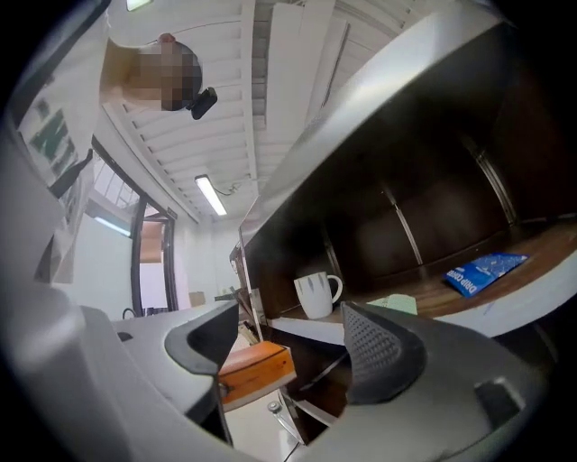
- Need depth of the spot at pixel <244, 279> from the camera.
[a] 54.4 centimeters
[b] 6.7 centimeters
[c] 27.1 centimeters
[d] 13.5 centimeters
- a
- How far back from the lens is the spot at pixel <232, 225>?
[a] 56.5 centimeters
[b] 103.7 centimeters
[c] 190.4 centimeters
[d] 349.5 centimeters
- d
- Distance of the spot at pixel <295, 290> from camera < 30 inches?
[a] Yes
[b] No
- a
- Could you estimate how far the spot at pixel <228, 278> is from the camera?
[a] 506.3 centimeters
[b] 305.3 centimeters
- b
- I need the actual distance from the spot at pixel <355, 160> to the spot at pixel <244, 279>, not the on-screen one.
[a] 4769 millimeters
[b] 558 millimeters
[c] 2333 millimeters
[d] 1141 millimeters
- b
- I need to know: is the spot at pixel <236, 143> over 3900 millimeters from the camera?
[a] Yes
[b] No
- b
